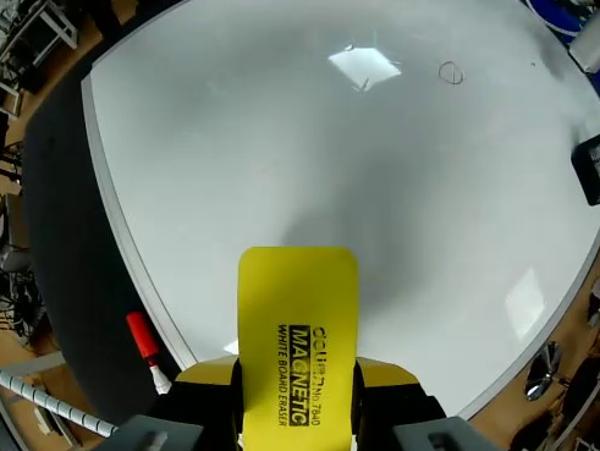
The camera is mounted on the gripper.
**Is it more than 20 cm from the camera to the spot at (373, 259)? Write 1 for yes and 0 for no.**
0

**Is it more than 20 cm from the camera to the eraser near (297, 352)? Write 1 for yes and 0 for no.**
0

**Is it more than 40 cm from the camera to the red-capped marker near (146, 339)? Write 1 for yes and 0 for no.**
0

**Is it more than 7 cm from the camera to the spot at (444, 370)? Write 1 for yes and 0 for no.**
1

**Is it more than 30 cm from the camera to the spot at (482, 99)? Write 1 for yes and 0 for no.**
0

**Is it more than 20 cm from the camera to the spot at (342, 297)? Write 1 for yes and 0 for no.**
0

